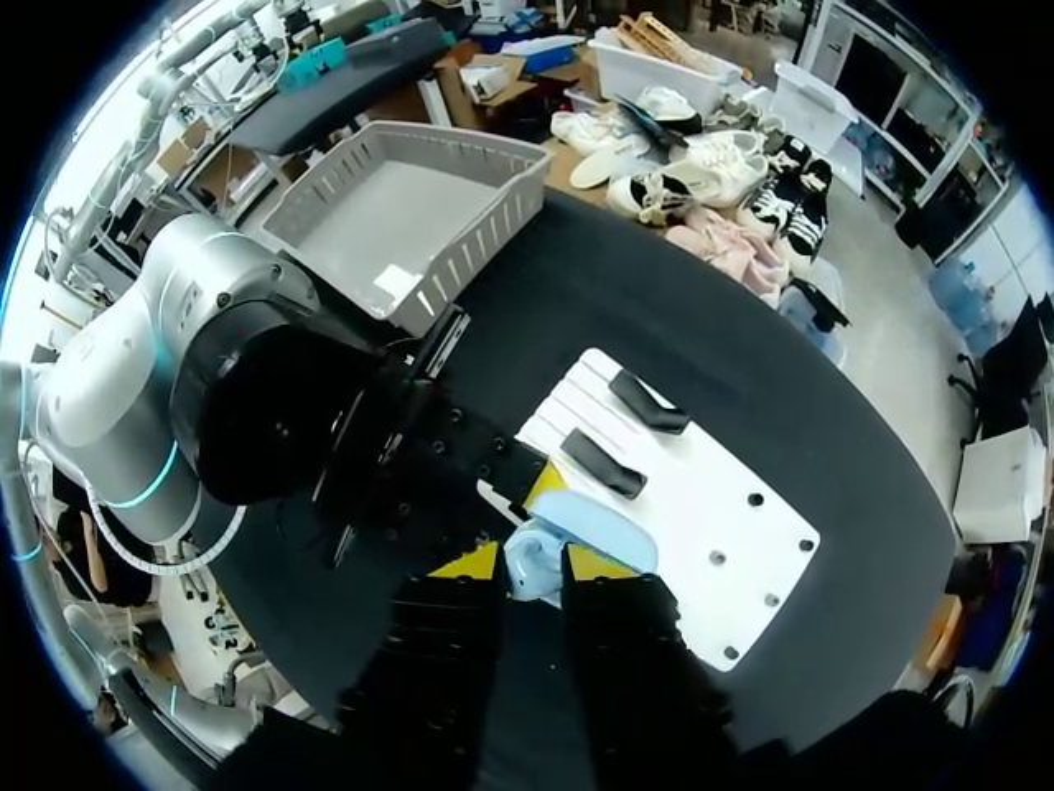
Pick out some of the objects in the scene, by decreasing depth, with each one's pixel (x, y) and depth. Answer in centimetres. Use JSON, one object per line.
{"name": "white sneaker", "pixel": [587, 134], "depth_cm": 64.6}
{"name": "white sneaker", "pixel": [652, 196], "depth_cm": 56.0}
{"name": "gray plastic basket", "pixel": [397, 218], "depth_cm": 38.1}
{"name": "white board", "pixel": [732, 551], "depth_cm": 24.7}

